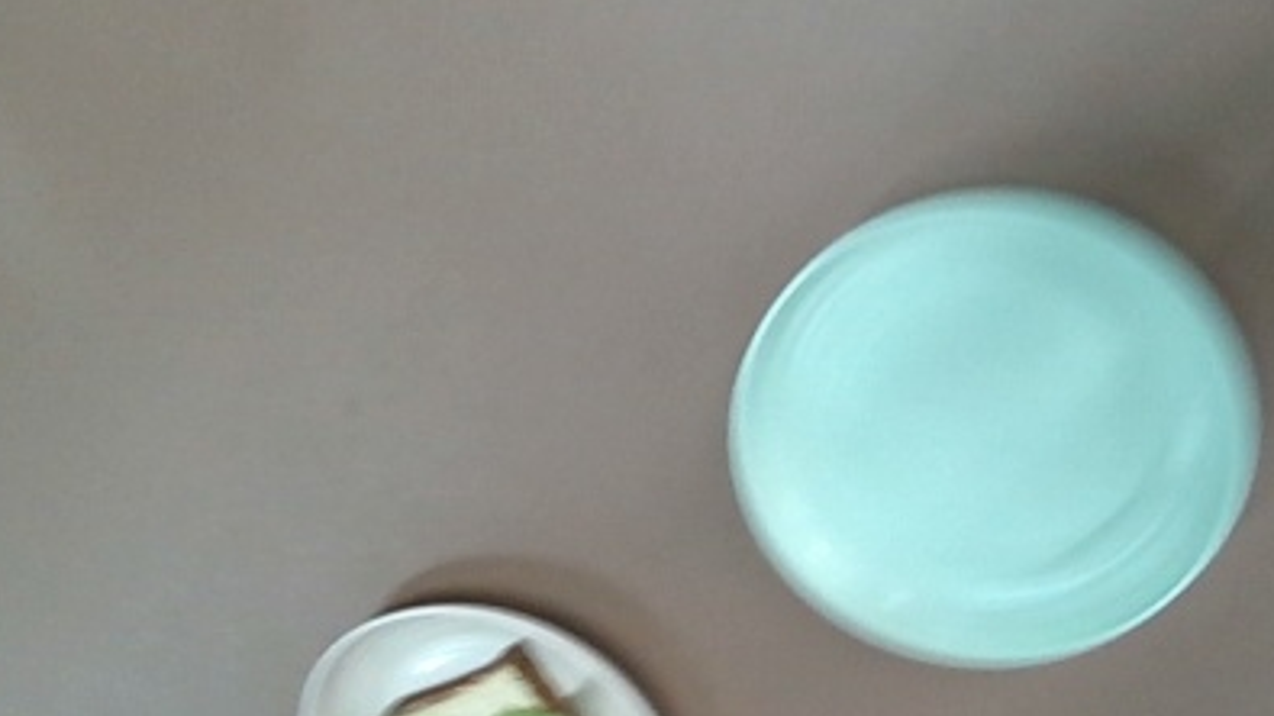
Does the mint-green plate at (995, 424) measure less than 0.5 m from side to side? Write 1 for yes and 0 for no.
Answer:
1
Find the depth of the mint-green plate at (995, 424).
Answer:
The depth is 50.5 cm.
